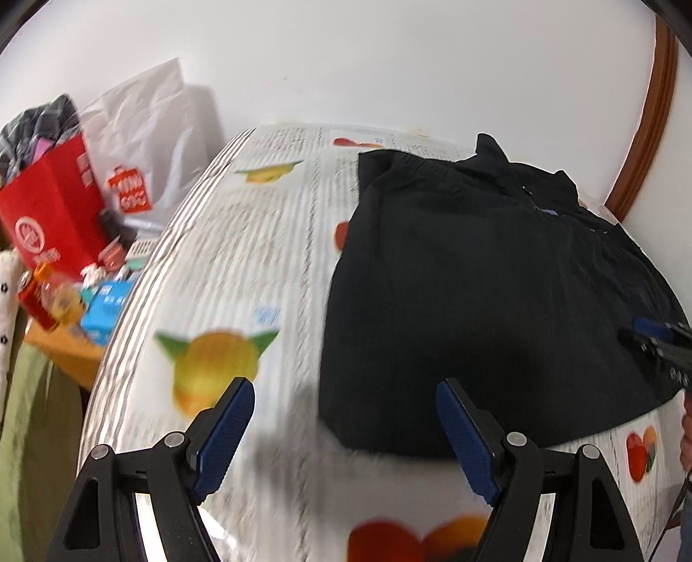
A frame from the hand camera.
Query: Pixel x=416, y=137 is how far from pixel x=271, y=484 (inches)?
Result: Roughly 21.3 in in a straight line.
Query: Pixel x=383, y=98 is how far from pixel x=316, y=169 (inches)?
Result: Roughly 9.4 in in a straight line.
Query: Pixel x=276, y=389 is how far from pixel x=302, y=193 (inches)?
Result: Roughly 8.2 in in a straight line.
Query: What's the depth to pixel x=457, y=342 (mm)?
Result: 173 mm or so.
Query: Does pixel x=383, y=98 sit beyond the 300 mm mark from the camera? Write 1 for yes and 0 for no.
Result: 1
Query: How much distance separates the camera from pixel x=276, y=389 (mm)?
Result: The depth is 151 mm.
